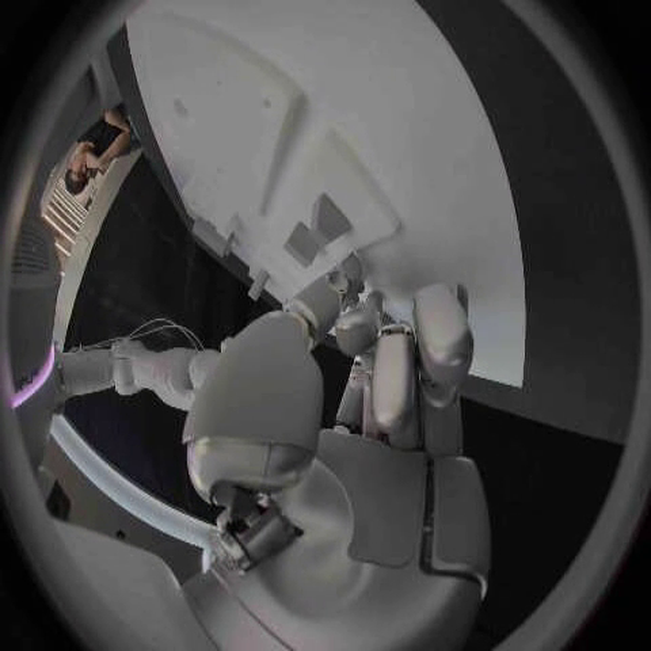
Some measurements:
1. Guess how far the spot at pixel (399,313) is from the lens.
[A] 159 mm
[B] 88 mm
A
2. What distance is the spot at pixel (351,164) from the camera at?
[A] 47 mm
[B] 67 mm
B
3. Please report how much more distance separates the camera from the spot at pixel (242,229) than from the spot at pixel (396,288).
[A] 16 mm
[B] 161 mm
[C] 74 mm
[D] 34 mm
C
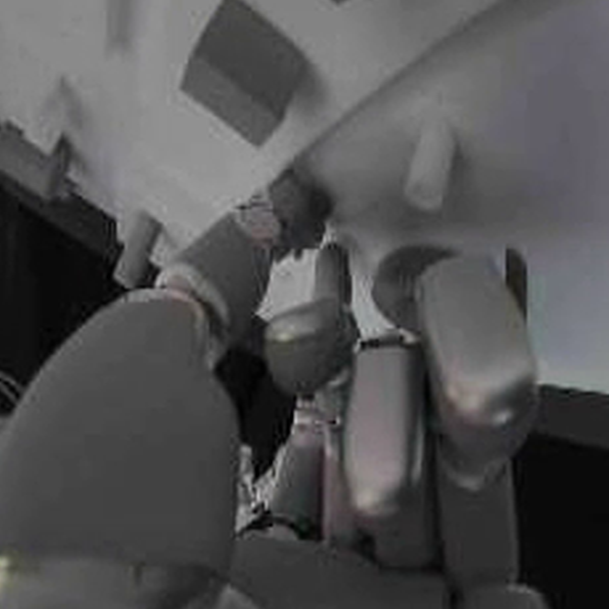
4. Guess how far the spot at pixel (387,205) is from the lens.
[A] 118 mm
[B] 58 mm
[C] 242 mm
A
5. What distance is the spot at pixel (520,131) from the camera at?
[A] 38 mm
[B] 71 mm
B
